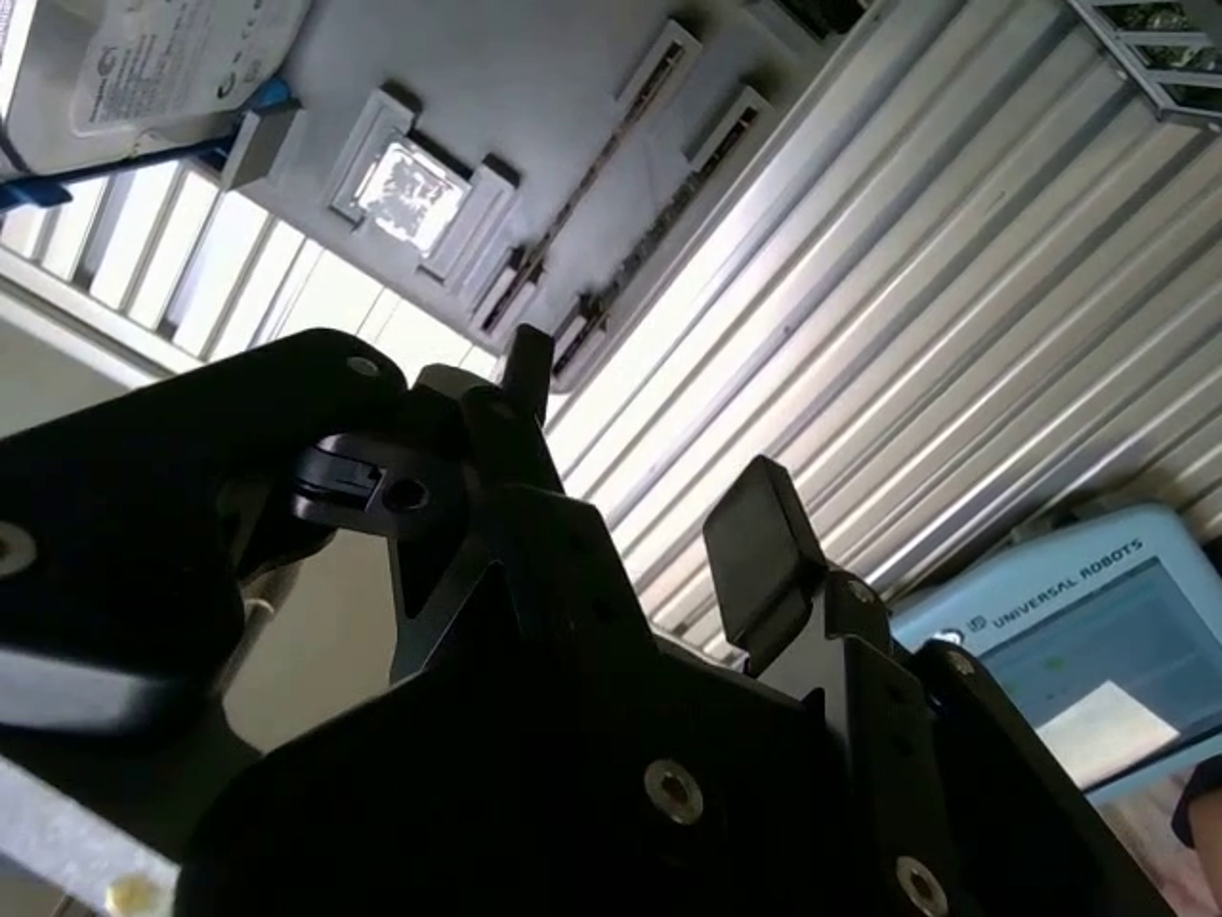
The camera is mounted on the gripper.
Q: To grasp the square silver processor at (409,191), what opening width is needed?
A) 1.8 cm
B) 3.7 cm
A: B) 3.7 cm
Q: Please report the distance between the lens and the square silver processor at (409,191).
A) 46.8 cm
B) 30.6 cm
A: B) 30.6 cm
